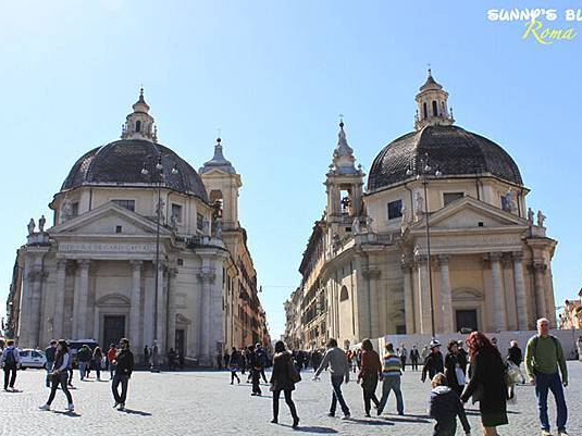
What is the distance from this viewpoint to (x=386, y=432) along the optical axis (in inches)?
478

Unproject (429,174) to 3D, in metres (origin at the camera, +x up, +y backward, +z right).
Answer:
(3.47, -53.91, 11.02)

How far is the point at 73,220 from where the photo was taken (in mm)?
49691

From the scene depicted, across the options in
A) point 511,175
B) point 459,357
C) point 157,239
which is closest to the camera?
point 459,357

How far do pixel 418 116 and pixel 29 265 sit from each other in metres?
36.5

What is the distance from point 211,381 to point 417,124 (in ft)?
128

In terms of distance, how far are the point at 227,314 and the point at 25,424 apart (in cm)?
5065

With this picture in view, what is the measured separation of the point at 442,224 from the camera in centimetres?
4978

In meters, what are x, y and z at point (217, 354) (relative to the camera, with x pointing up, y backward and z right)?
(-10.88, -53.56, -5.87)

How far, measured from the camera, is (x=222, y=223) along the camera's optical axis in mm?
73272

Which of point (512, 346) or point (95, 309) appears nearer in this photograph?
point (512, 346)

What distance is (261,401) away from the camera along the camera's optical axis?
19105mm

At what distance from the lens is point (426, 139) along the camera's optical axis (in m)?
56.4

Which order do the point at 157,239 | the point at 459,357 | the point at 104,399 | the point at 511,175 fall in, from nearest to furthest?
1. the point at 459,357
2. the point at 104,399
3. the point at 157,239
4. the point at 511,175

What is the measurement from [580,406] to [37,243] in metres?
45.2

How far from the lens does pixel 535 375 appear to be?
1134 cm

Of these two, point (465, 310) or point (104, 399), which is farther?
point (465, 310)

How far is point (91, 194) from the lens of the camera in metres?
54.3

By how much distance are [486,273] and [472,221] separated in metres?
4.13

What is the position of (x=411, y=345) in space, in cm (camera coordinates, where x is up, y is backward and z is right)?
(-846, -4492, 802)

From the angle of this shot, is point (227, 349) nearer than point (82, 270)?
No

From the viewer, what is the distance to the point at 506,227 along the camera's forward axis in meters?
49.2

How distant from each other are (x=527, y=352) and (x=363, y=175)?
202ft
